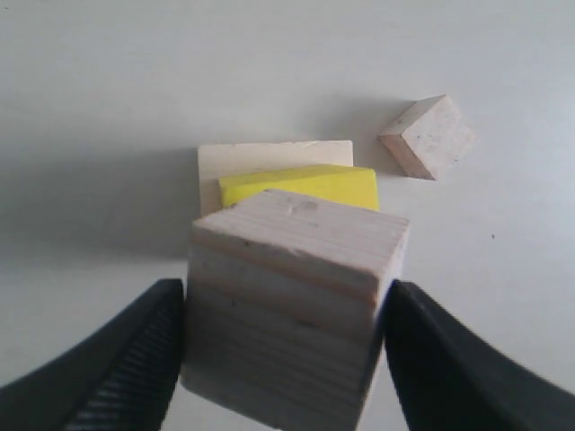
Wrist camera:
Question: Am I right that the small cube @ <429, 136> is wider than 4.3 in? Return a boolean.
Answer: false

Question: Let me check the distance from the small cube @ <429, 136> to the yellow cube @ <344, 184>. [inches] Just the number.
Answer: 5.2

Question: Which is nearer in depth, the small cube @ <429, 136> or the yellow cube @ <344, 184>?
Answer: yellow cube

